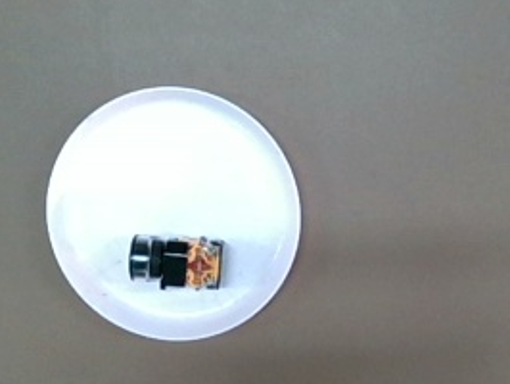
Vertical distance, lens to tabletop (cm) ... 55
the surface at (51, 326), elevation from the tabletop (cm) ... 0
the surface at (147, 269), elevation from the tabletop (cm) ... 3
